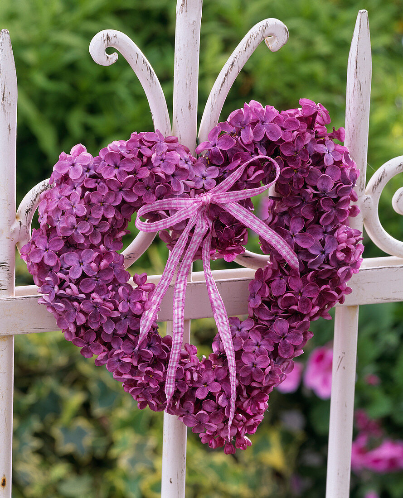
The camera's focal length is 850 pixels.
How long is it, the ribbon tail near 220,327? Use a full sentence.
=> The estimate for the length of the ribbon tail near 220,327 is 0.14 m.
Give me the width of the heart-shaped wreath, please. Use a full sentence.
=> In reality, the heart-shaped wreath is 0.22 m wide.
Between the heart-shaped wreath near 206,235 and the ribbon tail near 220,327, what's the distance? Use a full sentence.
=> distance from the heart-shaped wreath near 206,235 to the ribbon tail near 220,327 is roughly 0.06 m
